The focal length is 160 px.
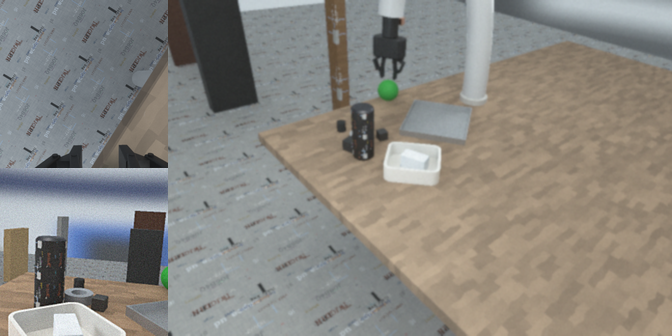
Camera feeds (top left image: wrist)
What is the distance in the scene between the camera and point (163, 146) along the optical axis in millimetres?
196

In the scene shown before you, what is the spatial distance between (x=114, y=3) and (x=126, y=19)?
11.1cm

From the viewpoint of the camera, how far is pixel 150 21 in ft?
2.94

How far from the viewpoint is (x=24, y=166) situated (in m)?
0.98

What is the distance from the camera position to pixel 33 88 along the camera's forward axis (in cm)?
94.3

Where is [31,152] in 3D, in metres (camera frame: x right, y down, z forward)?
(-0.311, 0.402, 0.971)

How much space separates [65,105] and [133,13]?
0.65 m

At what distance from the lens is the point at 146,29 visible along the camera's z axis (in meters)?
0.90

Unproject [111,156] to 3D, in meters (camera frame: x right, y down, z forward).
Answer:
(0.033, 0.089, 0.199)

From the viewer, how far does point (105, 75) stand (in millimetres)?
926

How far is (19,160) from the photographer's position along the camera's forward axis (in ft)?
3.20

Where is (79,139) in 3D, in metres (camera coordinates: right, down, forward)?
(-0.028, 0.328, 0.957)

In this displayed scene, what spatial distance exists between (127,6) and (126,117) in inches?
33.53

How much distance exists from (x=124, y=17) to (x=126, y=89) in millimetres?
402

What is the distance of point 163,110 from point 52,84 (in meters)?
0.80

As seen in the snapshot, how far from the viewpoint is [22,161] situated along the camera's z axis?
3.203 feet

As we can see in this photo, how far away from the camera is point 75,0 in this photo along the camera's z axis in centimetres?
90.1
